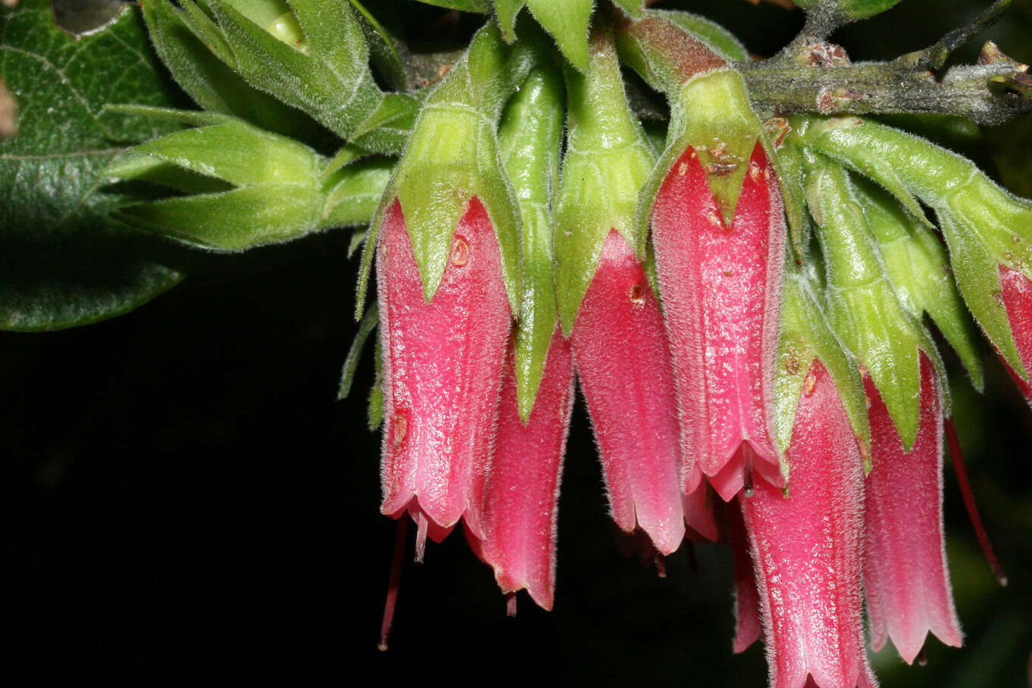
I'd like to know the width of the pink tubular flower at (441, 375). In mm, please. 7 millimetres
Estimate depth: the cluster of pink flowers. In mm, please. 119 millimetres
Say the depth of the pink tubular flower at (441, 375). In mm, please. 118 millimetres
